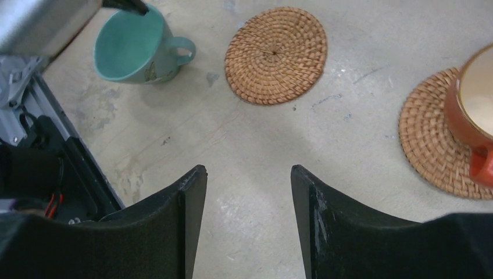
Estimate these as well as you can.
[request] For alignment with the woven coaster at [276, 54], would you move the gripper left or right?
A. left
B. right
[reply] B
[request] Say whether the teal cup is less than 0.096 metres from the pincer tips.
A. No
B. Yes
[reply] A
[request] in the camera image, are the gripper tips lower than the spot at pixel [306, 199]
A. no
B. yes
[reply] A
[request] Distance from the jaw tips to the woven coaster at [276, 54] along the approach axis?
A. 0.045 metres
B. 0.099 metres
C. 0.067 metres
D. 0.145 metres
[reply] D
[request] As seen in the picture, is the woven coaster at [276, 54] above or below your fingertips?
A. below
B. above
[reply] B
